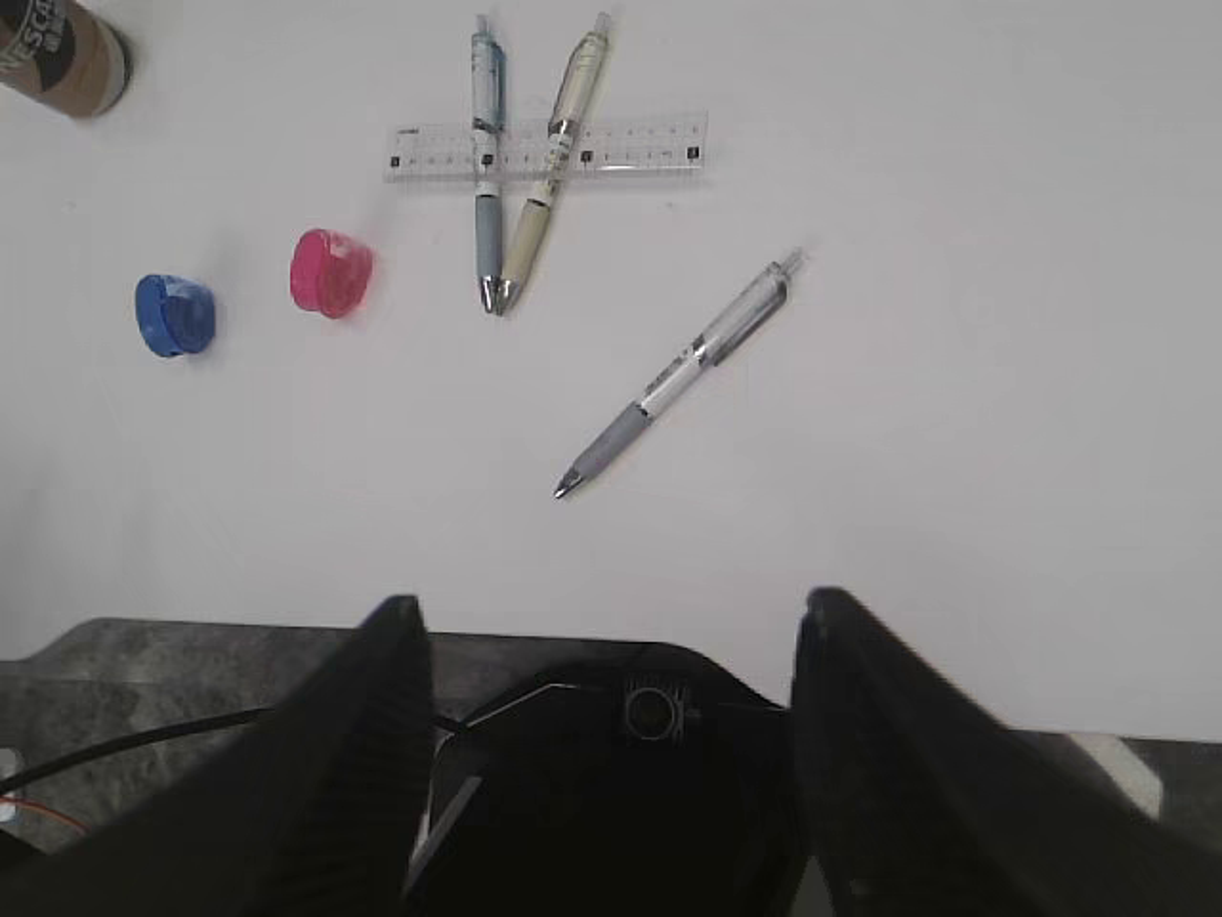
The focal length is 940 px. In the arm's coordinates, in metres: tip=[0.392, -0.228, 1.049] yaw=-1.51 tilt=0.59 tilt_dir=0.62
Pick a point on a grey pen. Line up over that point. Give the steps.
Grey pen: pixel (766, 295)
Spot straight below the gripper: (816, 523)
Error right in the picture ≈ -0.018 m
Error up in the picture ≈ 0.094 m
Picture right, in the arm's axes = (cos(yaw), sin(yaw)) = (cos(-1.51), sin(-1.51)) = (0.061, -0.998)
Picture up, in the arm's axes = (-sin(yaw), cos(yaw)) = (0.998, 0.061)
Move = error right × picture right + error up × picture up = -0.018 × (0.061, -0.998) + 0.094 × (0.998, 0.061) = (0.093, 0.024) m
New position = tip + move = (0.392, -0.228) + (0.093, 0.024) = (0.485, -0.204) m
Distance to move = √(0.093² + 0.024²) = 0.096 m
Lined up before moving (within 0.02 m)? 0.096 ≥ 0.02, so no
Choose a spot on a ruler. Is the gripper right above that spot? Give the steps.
Ruler: pixel (663, 144)
Spot straight below the gripper: (816, 523)
Error right in the picture ≈ -0.064 m
Error up in the picture ≈ 0.167 m
Picture right, in the arm's axes = (cos(yaw), sin(yaw)) = (cos(-1.51), sin(-1.51)) = (0.061, -0.998)
Picture up, in the arm's axes = (-sin(yaw), cos(yaw)) = (0.998, 0.061)
Move = error right × picture right + error up × picture up = -0.064 × (0.061, -0.998) + 0.167 × (0.998, 0.061) = (0.163, 0.074) m
New position = tip + move = (0.392, -0.228) + (0.163, 0.074) = (0.555, -0.154) m
Distance to move = √(0.163² + 0.074²) = 0.179 m
Lined up (within 0.02 m)? 0.179 ≥ 0.02, so no
